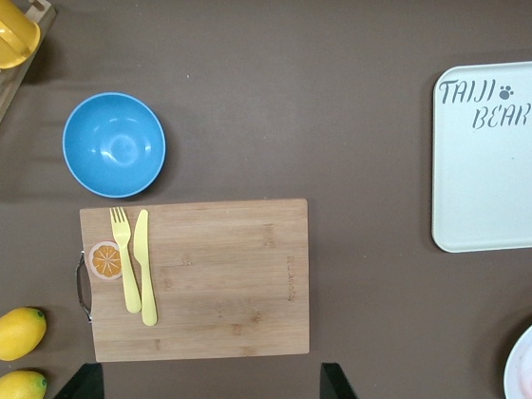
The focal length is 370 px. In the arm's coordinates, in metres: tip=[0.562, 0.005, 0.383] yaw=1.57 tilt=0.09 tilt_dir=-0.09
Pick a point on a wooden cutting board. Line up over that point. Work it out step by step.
Wooden cutting board: pixel (229, 261)
Where the gripper would land: (230, 229)
Gap right in the picture ≈ -0.003 m
Gap up in the picture ≈ -0.048 m
Picture right, in the arm's axes = (cos(yaw), sin(yaw)) = (cos(1.57), sin(1.57)) = (0.001, 1.000)
Picture up, in the arm's axes = (-sin(yaw), cos(yaw)) = (-1.000, 0.001)
Move = gap right × picture right + gap up × picture up = -0.003 × (0.001, 1.000) + (-0.048) × (-1.000, 0.001) = (0.048, -0.003) m
Goal = tip + move = (0.562, 0.005) + (0.048, -0.003) = (0.610, 0.002) m
Distance to move = √(0.048² + (-0.003)²) = 0.048 m
Lined up to begin with (within 0.02 m)? 0.048 ≥ 0.02, so no
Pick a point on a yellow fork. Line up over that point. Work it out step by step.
Yellow fork: pixel (122, 232)
Where the gripper would land: (230, 229)
Gap right in the picture ≈ -0.156 m
Gap up in the picture ≈ 0.000 m
Picture right, in the arm's axes = (cos(yaw), sin(yaw)) = (cos(1.57), sin(1.57)) = (0.001, 1.000)
Picture up, in the arm's axes = (-sin(yaw), cos(yaw)) = (-1.000, 0.001)
Move = gap right × picture right + gap up × picture up = -0.156 × (0.001, 1.000) + 0.000 × (-1.000, 0.001) = (0.000, -0.156) m
Goal = tip + move = (0.562, 0.005) + (0.000, -0.156) = (0.562, -0.151) m
Distance to move = √(0.000² + (-0.156)²) = 0.156 m
Lined up to begin with (within 0.02 m)? 0.156 ≥ 0.02, so no
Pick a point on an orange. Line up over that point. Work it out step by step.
Orange: pixel (104, 258)
Where the gripper would land: (230, 229)
Gap right in the picture ≈ -0.185 m
Gap up in the picture ≈ -0.039 m
Picture right, in the arm's axes = (cos(yaw), sin(yaw)) = (cos(1.57), sin(1.57)) = (0.001, 1.000)
Picture up, in the arm's axes = (-sin(yaw), cos(yaw)) = (-1.000, 0.001)
Move = gap right × picture right + gap up × picture up = -0.185 × (0.001, 1.000) + (-0.039) × (-1.000, 0.001) = (0.039, -0.185) m
Goal = tip + move = (0.562, 0.005) + (0.039, -0.185) = (0.601, -0.180) m
Distance to move = √(0.039² + (-0.185)²) = 0.189 m
Lined up to begin with (within 0.02 m)? 0.189 ≥ 0.02, so no
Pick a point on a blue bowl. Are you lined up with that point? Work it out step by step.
Blue bowl: pixel (113, 142)
Where the gripper would land: (230, 229)
Gap right in the picture ≈ -0.162 m
Gap up in the picture ≈ 0.128 m
Picture right, in the arm's axes = (cos(yaw), sin(yaw)) = (cos(1.57), sin(1.57)) = (0.001, 1.000)
Picture up, in the arm's axes = (-sin(yaw), cos(yaw)) = (-1.000, 0.001)
Move = gap right × picture right + gap up × picture up = -0.162 × (0.001, 1.000) + 0.128 × (-1.000, 0.001) = (-0.128, -0.162) m
Goal = tip + move = (0.562, 0.005) + (-0.128, -0.162) = (0.434, -0.157) m
Distance to move = √((-0.128)² + (-0.162)²) = 0.206 m
Lined up (within 0.02 m)? 0.206 ≥ 0.02, so no
